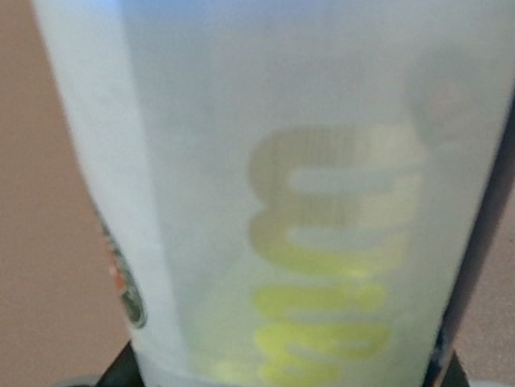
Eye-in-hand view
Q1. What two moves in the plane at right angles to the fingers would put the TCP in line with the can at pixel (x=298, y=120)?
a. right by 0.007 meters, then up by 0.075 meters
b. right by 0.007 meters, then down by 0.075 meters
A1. a.

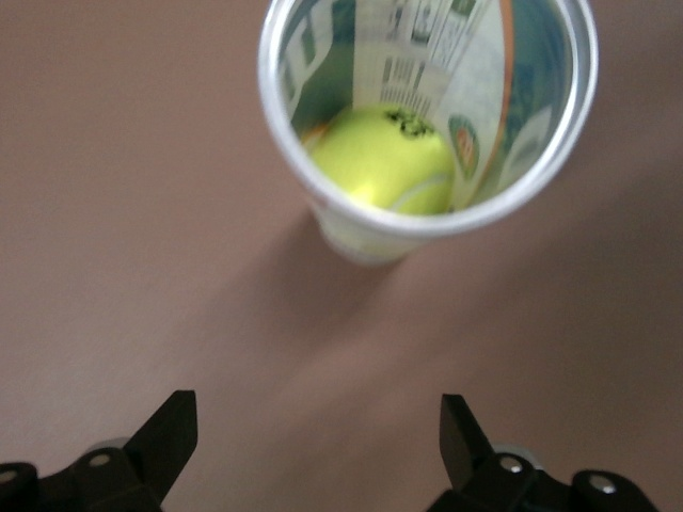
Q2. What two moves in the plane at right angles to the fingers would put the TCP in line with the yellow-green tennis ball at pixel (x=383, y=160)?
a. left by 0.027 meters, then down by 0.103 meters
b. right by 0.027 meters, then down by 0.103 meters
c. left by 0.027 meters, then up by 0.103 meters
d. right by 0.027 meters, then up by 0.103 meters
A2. d.

